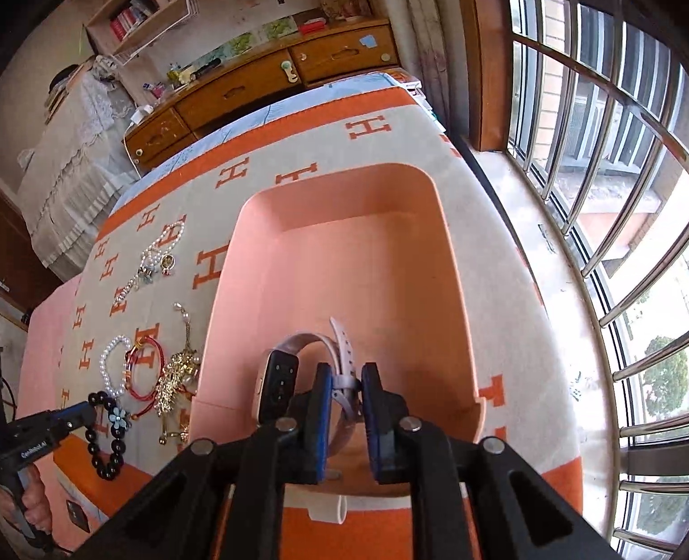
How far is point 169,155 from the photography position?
0.95m

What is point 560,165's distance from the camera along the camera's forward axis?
45.3 centimetres

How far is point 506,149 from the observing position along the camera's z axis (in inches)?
26.88

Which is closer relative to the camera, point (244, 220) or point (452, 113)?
point (244, 220)

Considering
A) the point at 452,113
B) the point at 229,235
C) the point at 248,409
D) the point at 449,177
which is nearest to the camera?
the point at 248,409

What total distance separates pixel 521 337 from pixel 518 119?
785mm

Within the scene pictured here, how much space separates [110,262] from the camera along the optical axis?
1.084 feet

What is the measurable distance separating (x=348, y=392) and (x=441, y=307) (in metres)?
0.07

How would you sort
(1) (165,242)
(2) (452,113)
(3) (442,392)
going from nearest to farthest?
(3) (442,392) → (1) (165,242) → (2) (452,113)

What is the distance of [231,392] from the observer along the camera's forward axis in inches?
5.42

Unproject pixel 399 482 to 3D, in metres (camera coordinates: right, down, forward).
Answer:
(0.016, 0.057, 0.062)

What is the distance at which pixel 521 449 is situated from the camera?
0.10m

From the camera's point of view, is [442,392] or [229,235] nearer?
[442,392]

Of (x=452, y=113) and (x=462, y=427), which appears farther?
(x=452, y=113)

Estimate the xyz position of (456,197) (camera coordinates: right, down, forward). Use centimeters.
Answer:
(8.6, -6.5, 19.3)

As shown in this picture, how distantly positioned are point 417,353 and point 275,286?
10.8cm

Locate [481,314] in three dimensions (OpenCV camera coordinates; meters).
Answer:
(0.080, 0.019, 0.145)

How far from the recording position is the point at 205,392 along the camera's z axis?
0.12m

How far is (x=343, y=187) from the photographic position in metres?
0.18

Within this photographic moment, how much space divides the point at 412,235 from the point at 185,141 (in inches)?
46.21

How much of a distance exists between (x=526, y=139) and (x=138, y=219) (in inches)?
37.78

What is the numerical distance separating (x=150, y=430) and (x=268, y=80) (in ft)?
3.38

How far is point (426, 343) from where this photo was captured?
14.3 cm
